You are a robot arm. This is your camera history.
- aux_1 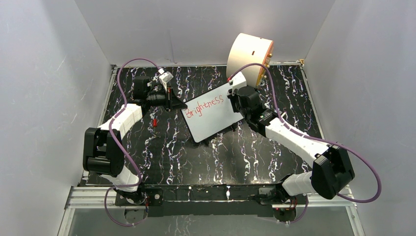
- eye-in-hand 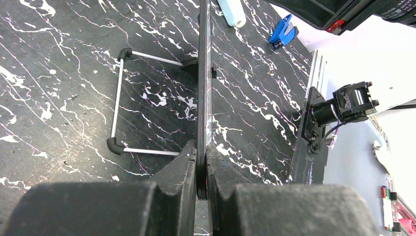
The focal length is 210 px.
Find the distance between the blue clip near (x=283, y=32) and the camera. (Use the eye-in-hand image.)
58.2 centimetres
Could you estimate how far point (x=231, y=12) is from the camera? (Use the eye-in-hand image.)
47.9 centimetres
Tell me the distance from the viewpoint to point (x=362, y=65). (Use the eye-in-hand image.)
72.8 centimetres
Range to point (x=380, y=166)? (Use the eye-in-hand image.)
80.4 centimetres
